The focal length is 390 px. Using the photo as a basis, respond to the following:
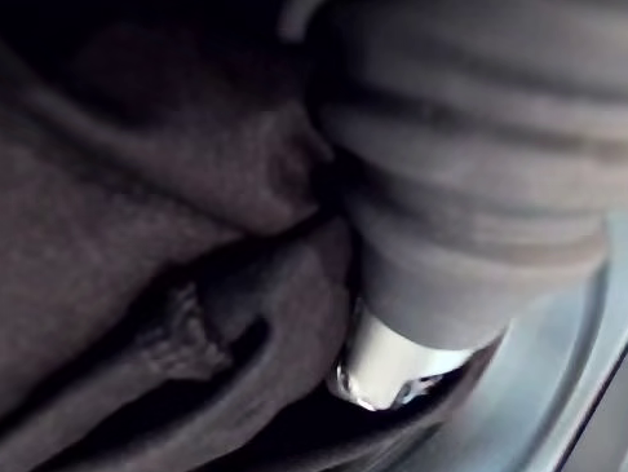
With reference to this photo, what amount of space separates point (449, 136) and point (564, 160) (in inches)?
0.53

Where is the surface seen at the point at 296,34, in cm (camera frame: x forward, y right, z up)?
(5.3, -0.2, 2.6)

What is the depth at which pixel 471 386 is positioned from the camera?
83mm

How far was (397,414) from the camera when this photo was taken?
8.2 cm

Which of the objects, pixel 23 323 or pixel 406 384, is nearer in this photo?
pixel 23 323

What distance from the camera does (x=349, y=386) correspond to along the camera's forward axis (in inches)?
3.15

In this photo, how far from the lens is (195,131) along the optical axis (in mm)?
53

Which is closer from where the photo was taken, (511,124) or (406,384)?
(511,124)

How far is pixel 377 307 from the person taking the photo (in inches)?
2.59

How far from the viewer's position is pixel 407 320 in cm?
6.5

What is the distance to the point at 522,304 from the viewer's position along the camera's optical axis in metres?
0.061

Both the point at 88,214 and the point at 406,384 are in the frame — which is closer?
the point at 88,214

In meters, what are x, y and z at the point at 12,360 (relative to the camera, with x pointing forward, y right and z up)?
(0.050, -0.041, -0.017)

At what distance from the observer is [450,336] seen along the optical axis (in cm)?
6.5

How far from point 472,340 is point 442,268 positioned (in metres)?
0.018

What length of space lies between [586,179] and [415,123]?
2.2 centimetres

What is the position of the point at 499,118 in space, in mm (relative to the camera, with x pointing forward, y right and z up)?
(47, 21, 13)

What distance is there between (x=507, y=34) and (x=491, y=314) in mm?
39

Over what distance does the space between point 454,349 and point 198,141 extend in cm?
5.3

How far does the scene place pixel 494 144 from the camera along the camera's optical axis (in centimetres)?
4.9

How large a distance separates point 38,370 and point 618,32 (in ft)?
0.260
